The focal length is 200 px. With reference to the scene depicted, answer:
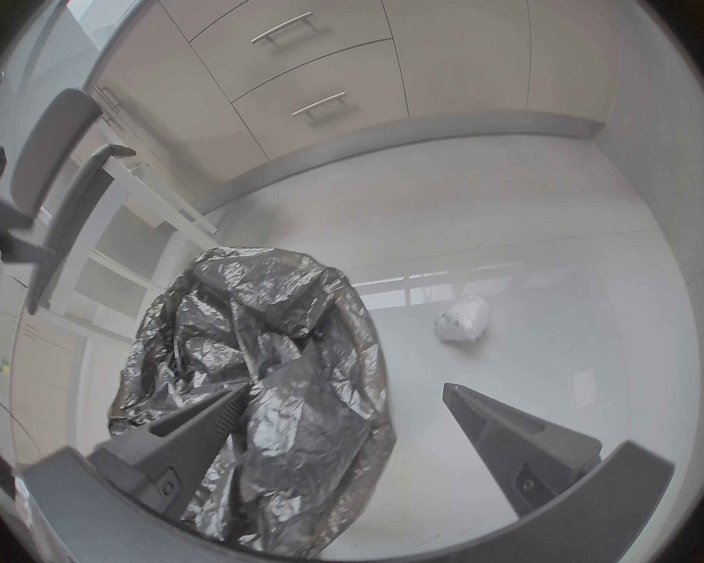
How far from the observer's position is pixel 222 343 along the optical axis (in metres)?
0.146

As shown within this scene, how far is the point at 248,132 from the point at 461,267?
678mm

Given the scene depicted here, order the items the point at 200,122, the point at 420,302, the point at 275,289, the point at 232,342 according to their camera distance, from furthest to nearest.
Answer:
1. the point at 200,122
2. the point at 420,302
3. the point at 232,342
4. the point at 275,289

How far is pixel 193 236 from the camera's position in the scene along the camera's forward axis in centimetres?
35.6

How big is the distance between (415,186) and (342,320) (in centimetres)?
48.8

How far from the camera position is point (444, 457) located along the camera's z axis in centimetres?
22.7

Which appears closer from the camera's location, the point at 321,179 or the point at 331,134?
the point at 331,134

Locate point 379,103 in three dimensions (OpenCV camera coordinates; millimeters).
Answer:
(79, -476, 440)

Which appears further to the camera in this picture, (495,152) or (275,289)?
(495,152)

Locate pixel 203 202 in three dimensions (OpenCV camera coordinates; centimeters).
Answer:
(-67.8, -36.6, 76.3)

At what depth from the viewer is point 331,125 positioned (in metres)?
0.495

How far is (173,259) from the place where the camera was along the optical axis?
733 millimetres

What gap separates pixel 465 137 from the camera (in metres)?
0.541

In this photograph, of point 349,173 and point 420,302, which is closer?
point 420,302

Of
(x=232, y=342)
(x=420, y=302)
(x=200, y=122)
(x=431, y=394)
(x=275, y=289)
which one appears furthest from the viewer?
(x=200, y=122)

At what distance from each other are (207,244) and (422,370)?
0.496 meters

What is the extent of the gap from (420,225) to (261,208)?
1.774 ft

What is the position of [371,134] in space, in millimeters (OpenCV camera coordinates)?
(65, -465, 560)

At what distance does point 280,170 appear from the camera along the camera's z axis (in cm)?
67.7

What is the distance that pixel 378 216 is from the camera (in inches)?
18.74

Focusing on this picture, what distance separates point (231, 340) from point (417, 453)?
304 millimetres

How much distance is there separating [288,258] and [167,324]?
145mm

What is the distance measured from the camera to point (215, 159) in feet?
1.784
